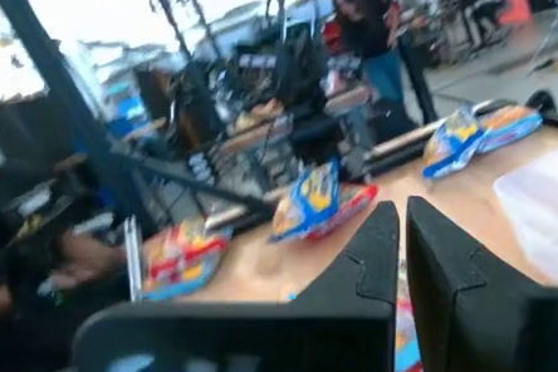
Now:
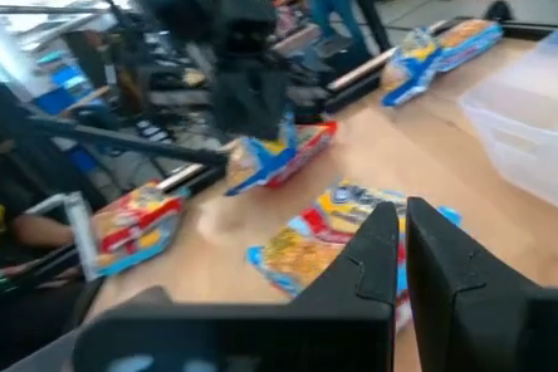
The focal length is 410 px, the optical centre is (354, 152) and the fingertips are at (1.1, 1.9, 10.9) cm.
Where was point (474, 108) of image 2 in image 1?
[506, 193]
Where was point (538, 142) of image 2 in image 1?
out of view
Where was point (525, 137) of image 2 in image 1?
[551, 227]
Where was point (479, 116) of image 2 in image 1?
[510, 201]
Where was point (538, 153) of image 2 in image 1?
out of view
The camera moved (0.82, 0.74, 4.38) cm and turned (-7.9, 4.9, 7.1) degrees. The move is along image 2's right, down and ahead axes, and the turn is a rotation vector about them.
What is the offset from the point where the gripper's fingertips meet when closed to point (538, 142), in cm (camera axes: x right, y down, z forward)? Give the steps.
Same point in image 1: out of view, so can't triangulate
Depth by eye ≈ 27.9 cm
Right of the camera = (x - centre x) · depth / focal length = (538 - 354) · 27.9 / 410 = 12.5 cm
Down from the camera = (y - centre y) · depth / focal length = (142 - 152) · 27.9 / 410 = -0.7 cm
From the fingertips = (right, down, depth) - fingertips = (12.5, -0.7, 27.9) - (1.1, 1.9, 10.9) = (11.4, -2.6, 17.0) cm
Between the fingers? no
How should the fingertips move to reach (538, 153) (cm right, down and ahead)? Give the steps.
Same point in image 1: out of view, so can't triangulate
Depth by eye ≈ 29.0 cm
Right of the camera = (x - centre x) · depth / focal length = (538 - 354) · 29.0 / 410 = 13.0 cm
Down from the camera = (y - centre y) · depth / focal length = (153 - 152) · 29.0 / 410 = 0.1 cm
From the fingertips = (right, down, depth) - fingertips = (13.0, 0.1, 29.0) - (1.1, 1.9, 10.9) = (11.9, -1.8, 18.1) cm
Between the fingers? no
